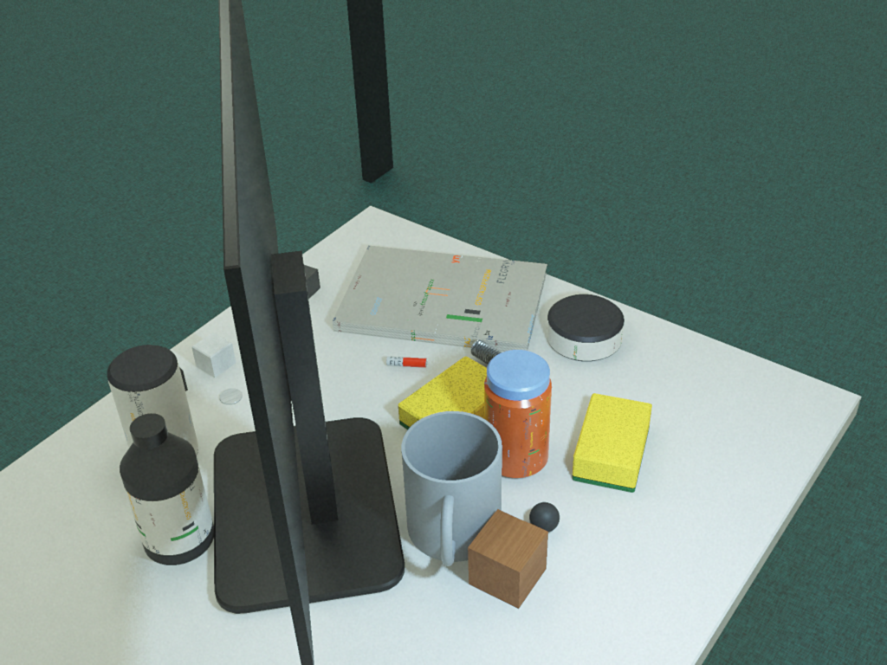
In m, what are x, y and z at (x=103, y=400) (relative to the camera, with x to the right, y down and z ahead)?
(-0.366, 0.073, 1.156)

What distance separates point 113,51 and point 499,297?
2.925 meters

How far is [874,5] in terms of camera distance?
3858 mm

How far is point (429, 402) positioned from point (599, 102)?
96.04 inches

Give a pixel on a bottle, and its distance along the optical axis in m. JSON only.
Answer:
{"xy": [165, 493], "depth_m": 0.922}

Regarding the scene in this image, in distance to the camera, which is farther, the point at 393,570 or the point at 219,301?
the point at 219,301

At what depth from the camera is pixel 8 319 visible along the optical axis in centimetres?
258.2

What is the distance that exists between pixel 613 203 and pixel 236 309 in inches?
97.21

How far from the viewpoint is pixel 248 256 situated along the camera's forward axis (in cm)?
57.9

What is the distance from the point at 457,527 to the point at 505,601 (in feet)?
0.249

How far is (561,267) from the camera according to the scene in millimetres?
2681

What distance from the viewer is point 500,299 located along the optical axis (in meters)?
1.249

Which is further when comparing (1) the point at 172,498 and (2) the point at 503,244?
(2) the point at 503,244

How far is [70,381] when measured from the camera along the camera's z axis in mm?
2403

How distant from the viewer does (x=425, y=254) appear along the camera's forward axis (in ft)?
4.342

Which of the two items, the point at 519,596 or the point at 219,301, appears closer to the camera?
the point at 519,596

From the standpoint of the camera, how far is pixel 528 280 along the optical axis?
50.24 inches

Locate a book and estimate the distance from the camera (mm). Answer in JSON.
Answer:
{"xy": [442, 299], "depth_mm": 1252}

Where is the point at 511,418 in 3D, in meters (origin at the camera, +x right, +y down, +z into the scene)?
(0.063, 0.080, 0.994)
